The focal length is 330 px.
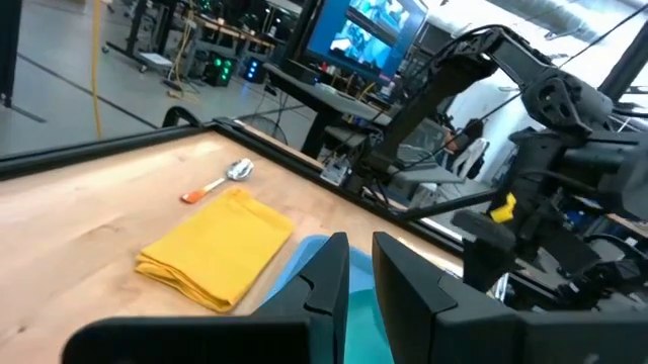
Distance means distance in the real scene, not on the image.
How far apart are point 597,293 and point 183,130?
3.376 ft

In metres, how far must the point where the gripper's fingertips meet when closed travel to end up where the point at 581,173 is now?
0.307

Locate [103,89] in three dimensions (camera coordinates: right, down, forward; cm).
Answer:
(-212.8, -92.4, 310.4)

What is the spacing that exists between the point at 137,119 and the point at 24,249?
3.033m

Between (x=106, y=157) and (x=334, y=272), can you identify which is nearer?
(x=334, y=272)

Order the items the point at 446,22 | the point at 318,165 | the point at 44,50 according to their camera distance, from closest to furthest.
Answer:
the point at 318,165
the point at 44,50
the point at 446,22

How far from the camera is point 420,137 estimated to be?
176.2 cm

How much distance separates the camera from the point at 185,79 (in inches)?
184.14

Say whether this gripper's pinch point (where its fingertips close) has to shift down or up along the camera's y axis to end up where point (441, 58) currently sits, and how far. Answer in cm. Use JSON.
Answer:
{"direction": "up", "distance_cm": 23.4}

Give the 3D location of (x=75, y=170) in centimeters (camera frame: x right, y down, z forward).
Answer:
(-34.3, -2.1, 44.4)

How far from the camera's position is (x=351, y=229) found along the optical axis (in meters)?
0.677

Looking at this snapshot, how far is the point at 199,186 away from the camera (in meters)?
0.553

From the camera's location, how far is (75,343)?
3.7 cm

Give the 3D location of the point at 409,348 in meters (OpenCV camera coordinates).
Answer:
(0.019, 0.036, 0.073)

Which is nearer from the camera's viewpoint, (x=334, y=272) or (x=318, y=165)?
(x=334, y=272)

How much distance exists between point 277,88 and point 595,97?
4.141 ft

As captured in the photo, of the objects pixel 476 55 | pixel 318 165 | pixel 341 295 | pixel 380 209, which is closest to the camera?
pixel 341 295

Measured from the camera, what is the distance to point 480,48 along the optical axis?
479mm

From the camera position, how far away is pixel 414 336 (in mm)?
69

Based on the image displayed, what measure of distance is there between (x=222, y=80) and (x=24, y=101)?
2.830 m

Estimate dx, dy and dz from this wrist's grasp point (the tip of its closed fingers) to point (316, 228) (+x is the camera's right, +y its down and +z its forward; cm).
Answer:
(-2.9, 5.9, 50.2)

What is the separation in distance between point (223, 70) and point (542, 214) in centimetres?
518.0

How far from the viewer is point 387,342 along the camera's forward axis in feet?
1.297

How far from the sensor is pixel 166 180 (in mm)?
522

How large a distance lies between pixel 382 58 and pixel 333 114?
0.606 meters

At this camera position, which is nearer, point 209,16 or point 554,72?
point 554,72

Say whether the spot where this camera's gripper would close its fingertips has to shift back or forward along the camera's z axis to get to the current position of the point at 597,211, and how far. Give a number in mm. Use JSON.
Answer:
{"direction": "forward", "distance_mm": 187}
